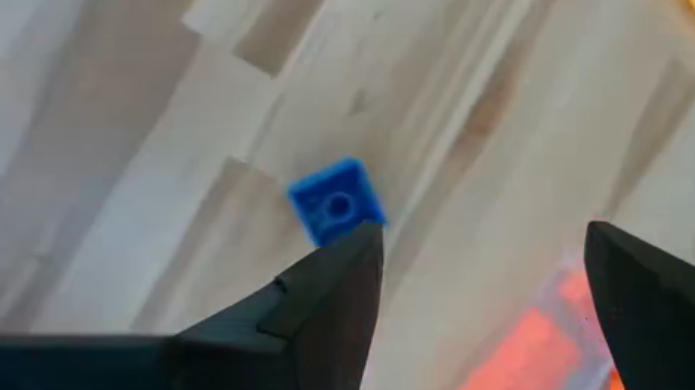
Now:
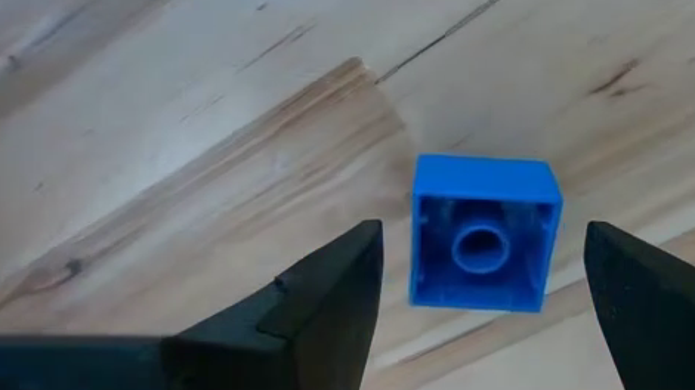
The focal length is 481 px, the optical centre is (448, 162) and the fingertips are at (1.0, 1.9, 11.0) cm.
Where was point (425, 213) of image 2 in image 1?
[302, 204]
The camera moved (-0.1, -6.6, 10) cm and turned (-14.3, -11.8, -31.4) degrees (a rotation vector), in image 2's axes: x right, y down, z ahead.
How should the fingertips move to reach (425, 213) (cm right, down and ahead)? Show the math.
In image 1: (302, 204)
Lens distortion: small
Corrected for the turn = (302, 204) rotated by (14.3, 11.8, 31.4) degrees = (430, 34)
Disparity in y = 34 - 213 = -179 px
Pixels from centre = 34 - 162 = -128 px
Depth = (focal length * move down - pixels from centre * move ahead) / disparity = (481 * (-6.6) - (-128) * 10) / (-179) = (-3174.6 - (-1280)) / (-179) = -1894.6 / (-179) = 10.6 cm
Right of the camera = (x - centre x) * depth / focal length = (425 - 448) * 10.6 / 481 = -0.5 cm
Down from the camera = (y - centre y) * depth / focal length = (213 - 162) * 10.6 / 481 = 1.1 cm
Offset = (right, down, depth) - fingertips = (-0.5, 1.1, 10.6) - (1.0, 1.9, 11.0) = (-1.5, -0.8, -0.4) cm
Between the fingers? yes
